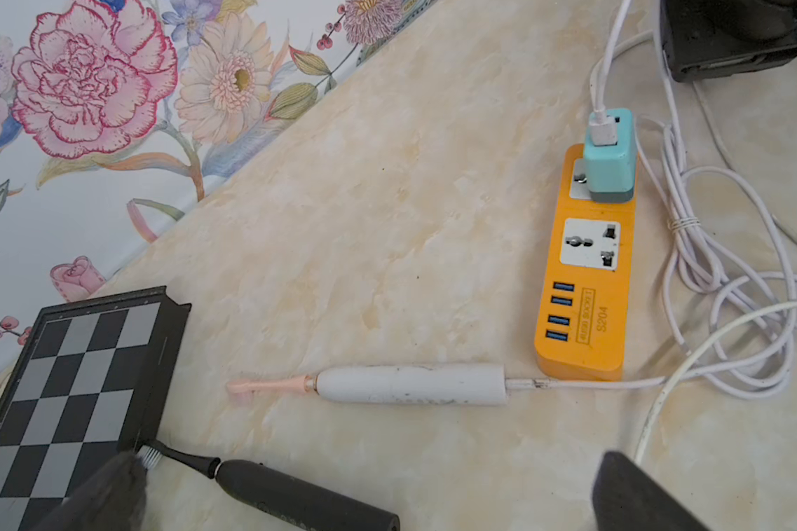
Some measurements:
forward fingertip travel left to the black toothbrush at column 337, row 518:
0.115 m
lateral gap from the gripper to the black toothbrush:
0.020 m left
Vertical TCP aim correction toward the black toothbrush (wrist cam):
down
